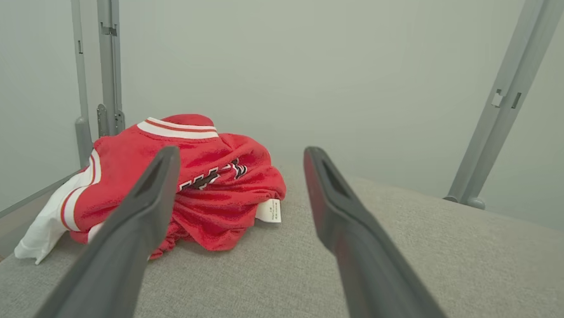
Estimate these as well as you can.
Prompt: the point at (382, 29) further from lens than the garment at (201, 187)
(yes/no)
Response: Yes.

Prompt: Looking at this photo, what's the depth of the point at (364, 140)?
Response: 80.2 centimetres.

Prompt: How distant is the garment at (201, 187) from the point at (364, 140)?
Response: 56.9 centimetres.

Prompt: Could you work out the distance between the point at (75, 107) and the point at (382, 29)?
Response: 80.6 centimetres.

